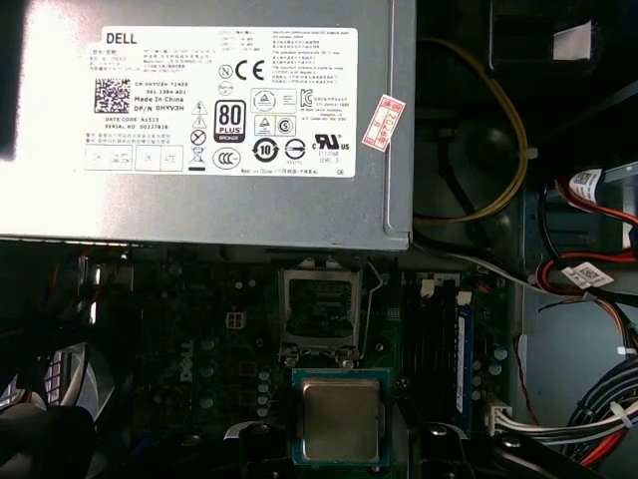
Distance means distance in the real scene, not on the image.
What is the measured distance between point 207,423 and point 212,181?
193 mm

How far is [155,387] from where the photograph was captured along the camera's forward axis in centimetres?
24.9

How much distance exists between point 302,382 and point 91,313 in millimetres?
129

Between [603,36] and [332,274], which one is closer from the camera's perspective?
[603,36]

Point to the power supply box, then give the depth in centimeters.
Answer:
(61, 201), 11.1 centimeters

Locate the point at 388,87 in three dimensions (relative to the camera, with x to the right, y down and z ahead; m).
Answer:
(0.020, -0.044, 0.110)

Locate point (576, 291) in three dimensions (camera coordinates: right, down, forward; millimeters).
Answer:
(147, 27, 222)

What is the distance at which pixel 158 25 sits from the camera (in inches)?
4.39

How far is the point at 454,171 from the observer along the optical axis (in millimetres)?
260

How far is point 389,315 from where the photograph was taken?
24.8 centimetres

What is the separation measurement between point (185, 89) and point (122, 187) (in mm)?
33

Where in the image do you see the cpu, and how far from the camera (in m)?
(342,419), 0.149 m

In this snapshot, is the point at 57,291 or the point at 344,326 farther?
the point at 344,326

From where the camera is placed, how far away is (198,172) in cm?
11.0

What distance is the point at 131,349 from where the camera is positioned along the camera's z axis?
0.20m

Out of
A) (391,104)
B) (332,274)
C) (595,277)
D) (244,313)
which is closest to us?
(391,104)

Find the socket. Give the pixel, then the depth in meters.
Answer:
(322,310), 0.249 meters

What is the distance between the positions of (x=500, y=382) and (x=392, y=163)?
0.644 ft

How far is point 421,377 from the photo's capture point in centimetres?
24.2

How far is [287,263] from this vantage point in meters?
0.23
